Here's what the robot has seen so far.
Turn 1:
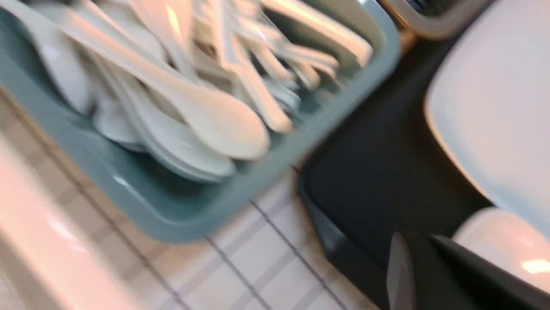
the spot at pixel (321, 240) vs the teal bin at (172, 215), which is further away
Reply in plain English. Given the spot at pixel (321, 240) and the teal bin at (172, 215), the farther one from the lens is the spot at pixel (321, 240).
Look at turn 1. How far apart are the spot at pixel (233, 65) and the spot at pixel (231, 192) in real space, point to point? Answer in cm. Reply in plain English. The segment joining the spot at pixel (233, 65) and the spot at pixel (231, 192) has a length of 10cm.
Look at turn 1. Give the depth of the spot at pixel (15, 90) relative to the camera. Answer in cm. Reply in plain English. The spot at pixel (15, 90) is at a depth of 21cm.
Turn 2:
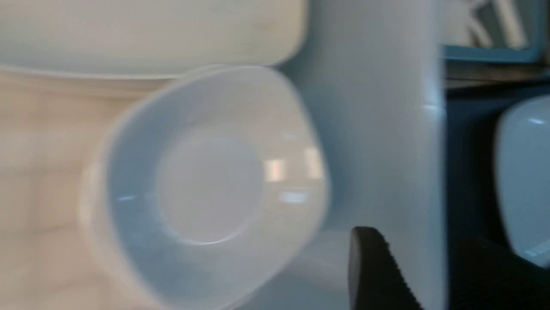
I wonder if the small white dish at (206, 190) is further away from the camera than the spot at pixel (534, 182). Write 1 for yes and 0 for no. 0
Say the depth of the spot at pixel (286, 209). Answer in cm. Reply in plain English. The spot at pixel (286, 209) appears at a camera distance of 25cm.
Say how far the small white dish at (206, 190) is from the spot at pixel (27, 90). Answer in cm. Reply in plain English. In the real scene, the small white dish at (206, 190) and the spot at pixel (27, 90) are separated by 15cm, point to point.
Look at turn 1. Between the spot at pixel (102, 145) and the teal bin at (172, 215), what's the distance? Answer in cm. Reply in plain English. The distance from the spot at pixel (102, 145) to the teal bin at (172, 215) is 6cm.
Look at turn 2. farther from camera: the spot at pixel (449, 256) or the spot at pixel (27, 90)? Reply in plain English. Depth comparison of the spot at pixel (449, 256) and the spot at pixel (27, 90): the farther is the spot at pixel (449, 256).
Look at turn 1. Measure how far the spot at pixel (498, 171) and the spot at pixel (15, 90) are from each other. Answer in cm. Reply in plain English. A string stretched from the spot at pixel (498, 171) to the spot at pixel (15, 90) would measure 41cm.
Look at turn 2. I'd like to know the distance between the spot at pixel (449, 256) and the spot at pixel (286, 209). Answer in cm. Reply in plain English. The actual distance between the spot at pixel (449, 256) and the spot at pixel (286, 209) is close to 31cm.
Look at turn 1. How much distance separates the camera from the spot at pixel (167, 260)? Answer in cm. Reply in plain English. Along the camera's viewing axis, the spot at pixel (167, 260) is 31cm out.
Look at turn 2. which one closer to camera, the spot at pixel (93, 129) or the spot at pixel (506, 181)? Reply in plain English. Between the spot at pixel (506, 181) and the spot at pixel (93, 129), the nearer to the camera turns out to be the spot at pixel (93, 129).
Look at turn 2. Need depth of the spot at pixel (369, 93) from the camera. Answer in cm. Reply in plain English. The camera sees the spot at pixel (369, 93) at a depth of 31cm.
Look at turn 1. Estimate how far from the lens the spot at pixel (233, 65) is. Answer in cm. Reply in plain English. The range from the camera to the spot at pixel (233, 65) is 28cm.
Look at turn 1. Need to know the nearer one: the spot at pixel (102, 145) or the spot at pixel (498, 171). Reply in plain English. Comparing the spot at pixel (102, 145) with the spot at pixel (498, 171), the nearer to the camera is the spot at pixel (102, 145).
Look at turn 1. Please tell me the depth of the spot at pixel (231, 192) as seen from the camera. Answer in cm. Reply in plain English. Measured from the camera, the spot at pixel (231, 192) is 24cm away.
